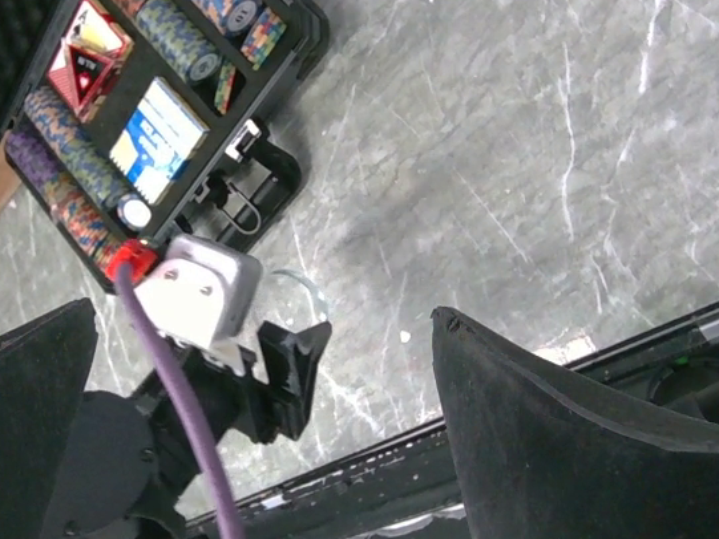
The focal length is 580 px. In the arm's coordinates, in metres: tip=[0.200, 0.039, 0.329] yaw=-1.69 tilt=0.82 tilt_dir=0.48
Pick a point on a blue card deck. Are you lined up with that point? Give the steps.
Blue card deck: pixel (156, 140)
Spot straight below the gripper: (507, 184)
Gap right in the picture ≈ -0.273 m
Gap up in the picture ≈ 0.029 m
Picture right, in the arm's axes = (cos(yaw), sin(yaw)) = (cos(-1.69), sin(-1.69)) = (-0.119, -0.993)
Picture up, in the arm's axes = (-sin(yaw), cos(yaw)) = (0.993, -0.119)
Move = gap right * picture right + gap up * picture up = -0.273 * (-0.119, -0.993) + 0.029 * (0.993, -0.119) = (0.061, 0.268) m
New position = tip + move = (0.200, 0.039) + (0.061, 0.268) = (0.261, 0.307) m
Length of the move = sqrt(0.061^2 + 0.268^2) = 0.275 m
Lined up (within 0.02 m)? 0.275 >= 0.02, so no
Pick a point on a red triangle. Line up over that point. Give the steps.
Red triangle: pixel (79, 73)
Spot straight below the gripper: (507, 184)
Gap right in the picture ≈ -0.355 m
Gap up in the picture ≈ 0.086 m
Picture right, in the arm's axes = (cos(yaw), sin(yaw)) = (cos(-1.69), sin(-1.69)) = (-0.119, -0.993)
Picture up, in the arm's axes = (-sin(yaw), cos(yaw)) = (0.993, -0.119)
Move = gap right * picture right + gap up * picture up = -0.355 * (-0.119, -0.993) + 0.086 * (0.993, -0.119) = (0.128, 0.342) m
New position = tip + move = (0.200, 0.039) + (0.128, 0.342) = (0.328, 0.381) m
Length of the move = sqrt(0.128^2 + 0.342^2) = 0.365 m
Lined up before moving (within 0.02 m)? 0.365 >= 0.02, so no
